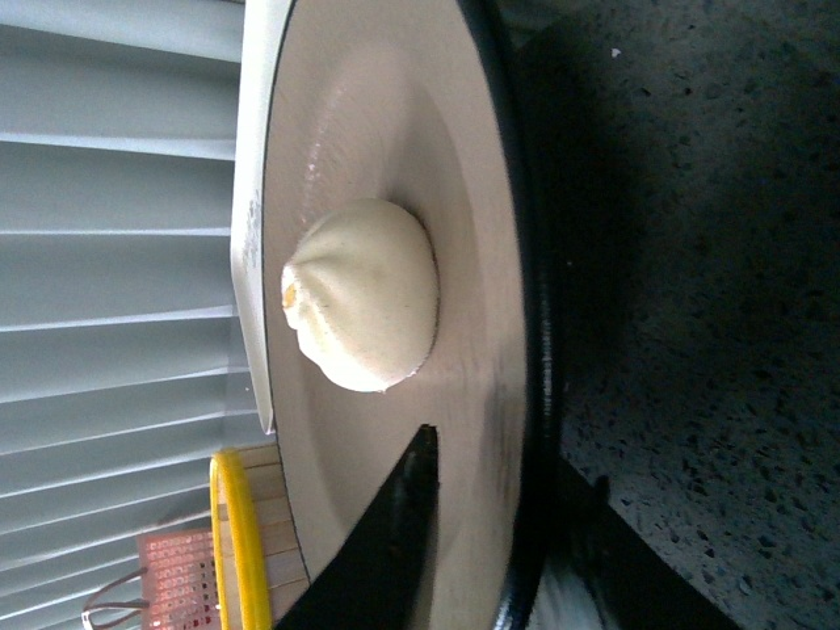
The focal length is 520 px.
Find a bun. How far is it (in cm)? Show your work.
Position in the image: (361, 297)
Edge pixels: (328, 216), (405, 379)
Size in the image = sqrt((405 - 328)^2 + (379 - 216)^2) = 180 px
Physical size ≈ 5.1 cm
Distance = focal length * physical size / size in the image = 520 * 5.1 / 180 = 14.7 cm
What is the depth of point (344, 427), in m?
0.220
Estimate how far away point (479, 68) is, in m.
0.081
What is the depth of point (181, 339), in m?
0.808
